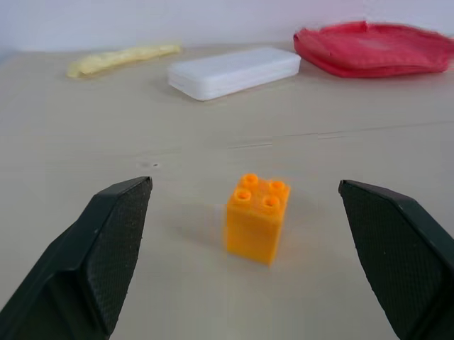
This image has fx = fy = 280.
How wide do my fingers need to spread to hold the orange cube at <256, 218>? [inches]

1.3 inches.

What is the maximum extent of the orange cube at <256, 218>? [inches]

1.9 inches.

